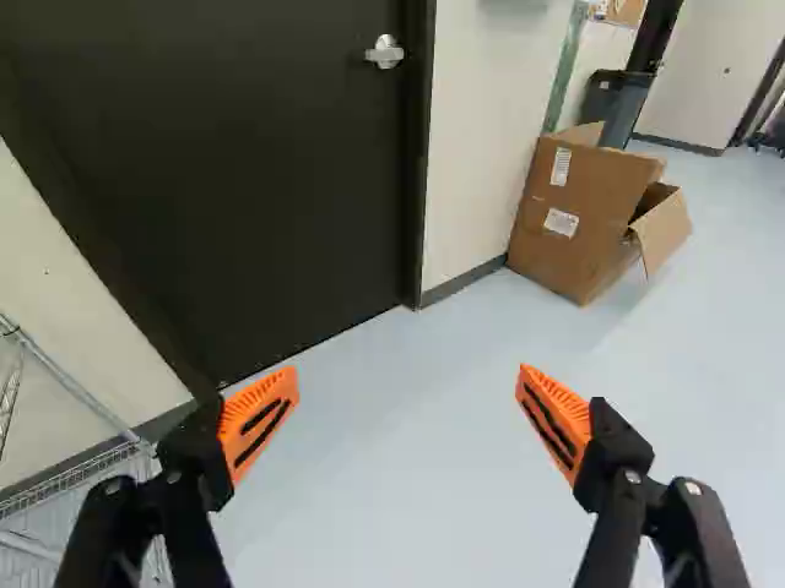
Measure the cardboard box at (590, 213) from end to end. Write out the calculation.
True size ≈ 72.5 cm
Edges: (527, 180), (668, 254)
Size in the image = √((668 - 527)² + (254 - 180)²) = 159 px
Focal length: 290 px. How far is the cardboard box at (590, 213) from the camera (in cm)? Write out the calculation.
Distance = focal length · true size / size in the image = 290 · 72.5 / 159 = 132.2 cm
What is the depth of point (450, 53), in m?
0.86
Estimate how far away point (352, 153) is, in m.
0.91
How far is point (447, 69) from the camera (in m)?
0.88
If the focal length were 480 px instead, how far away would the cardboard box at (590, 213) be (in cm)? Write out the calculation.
Distance = focal length · true size / size in the image = 480 · 72.5 / 159 = 218.9 cm
